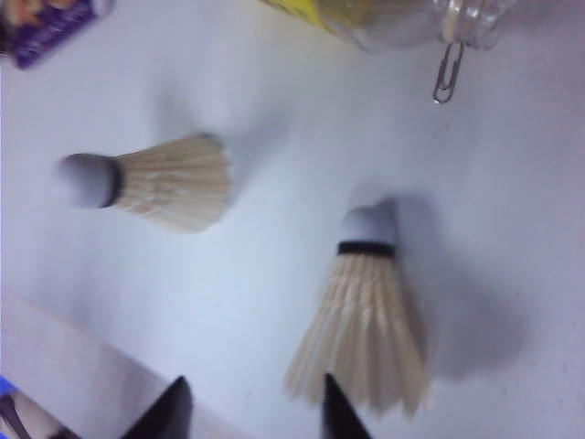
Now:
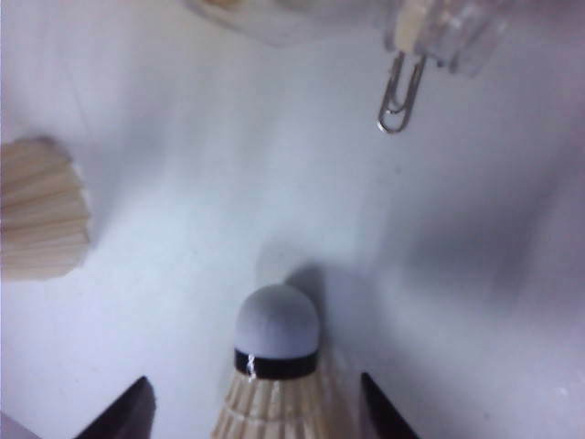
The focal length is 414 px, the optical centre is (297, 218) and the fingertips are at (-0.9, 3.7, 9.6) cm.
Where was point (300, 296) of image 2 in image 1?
[382, 211]
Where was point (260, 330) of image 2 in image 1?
[357, 225]
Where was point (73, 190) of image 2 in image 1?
[221, 165]
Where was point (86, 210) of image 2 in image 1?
[228, 179]
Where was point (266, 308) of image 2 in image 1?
[360, 213]
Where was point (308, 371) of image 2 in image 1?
[389, 254]
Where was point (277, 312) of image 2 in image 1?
[368, 215]
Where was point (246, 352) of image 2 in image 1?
[348, 240]
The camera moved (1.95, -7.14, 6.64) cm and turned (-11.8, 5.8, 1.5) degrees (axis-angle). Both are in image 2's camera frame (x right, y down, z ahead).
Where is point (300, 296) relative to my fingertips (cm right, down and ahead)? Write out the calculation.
Same point in image 1: (382, 211)
Lens distortion: small
Corrected for the turn = (382, 211) rotated by (11.8, -5.8, -1.5) degrees = (339, 123)
Parallax in y = 123 - 296 = -173 px
Pixels from centre = 123 - 218 = -95 px
Depth = (focal length · move down - pixels from centre · move ahead) / parallax = (414 · (-7.14) - (-95) · 6.64) / (-173) = (-2955.96 - (-630.8)) / (-173) = -2325.16 / (-173) = 13.4 cm
Right of the camera = (x - centre x) · depth / focal length = (300 - 297) · 13.4 / 414 = 0.1 cm
Down from the camera = (y - centre y) · depth / focal length = (296 - 218) · 13.4 / 414 = 2.5 cm
Offset = (right, down, depth) - fingertips = (0.1, 2.5, 13.4) - (-0.9, 3.7, 9.6) = (1.0, -1.2, 3.8) cm
Would closing now pinch that exact spot? no
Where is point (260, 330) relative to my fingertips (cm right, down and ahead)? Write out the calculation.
Same point in image 1: (357, 225)
Lens distortion: small
Corrected for the turn = (357, 225) rotated by (11.8, -5.8, -1.5) degrees = (314, 138)
Parallax in y = 138 - 330 = -192 px
Pixels from centre = 138 - 218 = -80 px
Depth = (focal length · move down - pixels from centre · move ahead) / parallax = (414 · (-7.14) - (-80) · 6.64) / (-192) = (-2955.96 - (-531.2)) / (-192) = -2424.76 / (-192) = 12.6 cm
Right of the camera = (x - centre x) · depth / focal length = (260 - 297) · 12.6 / 414 = -1.1 cm
Down from the camera = (y - centre y) · depth / focal length = (330 - 218) · 12.6 / 414 = 3.4 cm
Offset = (right, down, depth) - fingertips = (-1.1, 3.4, 12.6) - (-0.9, 3.7, 9.6) = (-0.2, -0.3, 3.0) cm
Would closing now pinch that exact spot? no
